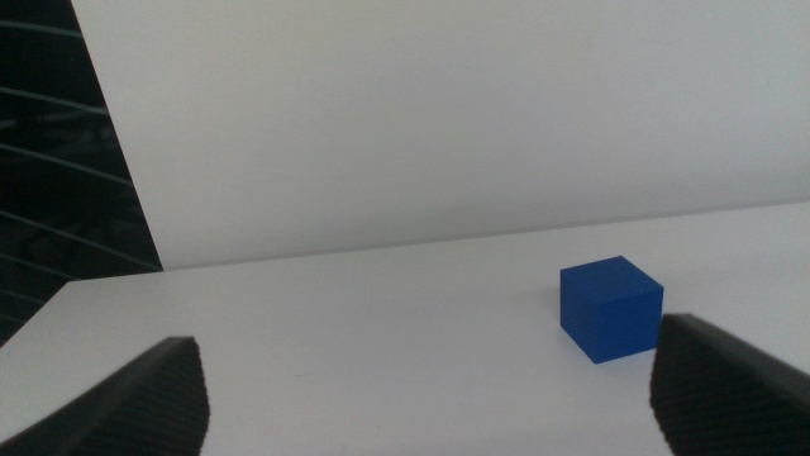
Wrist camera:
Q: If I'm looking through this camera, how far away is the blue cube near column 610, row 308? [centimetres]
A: I'd estimate 39 cm.
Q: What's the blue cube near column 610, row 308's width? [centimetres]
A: Something like 8 cm.
